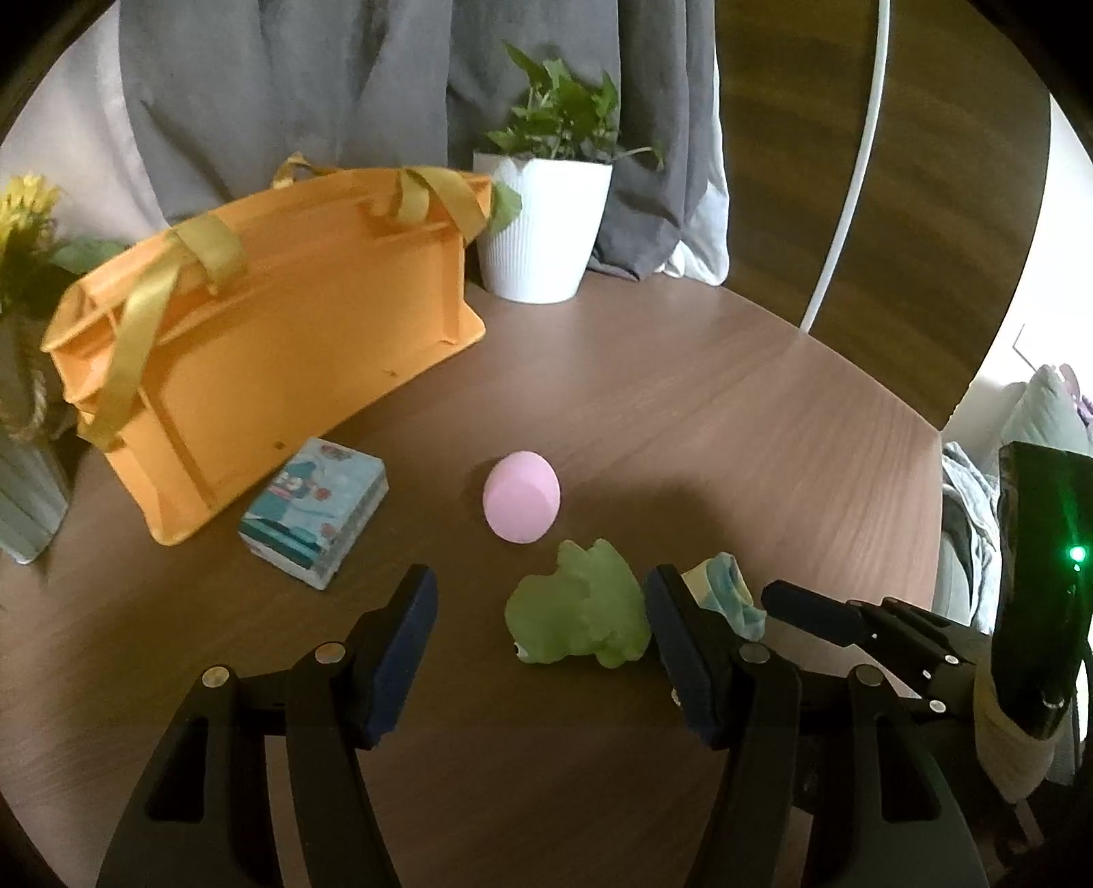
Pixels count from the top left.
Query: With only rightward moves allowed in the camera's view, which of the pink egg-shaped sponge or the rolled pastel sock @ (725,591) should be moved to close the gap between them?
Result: the pink egg-shaped sponge
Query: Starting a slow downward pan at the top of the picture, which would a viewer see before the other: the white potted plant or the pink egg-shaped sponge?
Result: the white potted plant
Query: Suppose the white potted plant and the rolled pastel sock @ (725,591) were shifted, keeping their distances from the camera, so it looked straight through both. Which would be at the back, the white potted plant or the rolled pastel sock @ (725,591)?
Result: the white potted plant
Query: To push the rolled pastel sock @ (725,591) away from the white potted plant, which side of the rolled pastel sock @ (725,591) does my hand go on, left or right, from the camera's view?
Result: left
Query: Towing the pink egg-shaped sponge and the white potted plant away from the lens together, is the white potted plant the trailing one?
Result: no
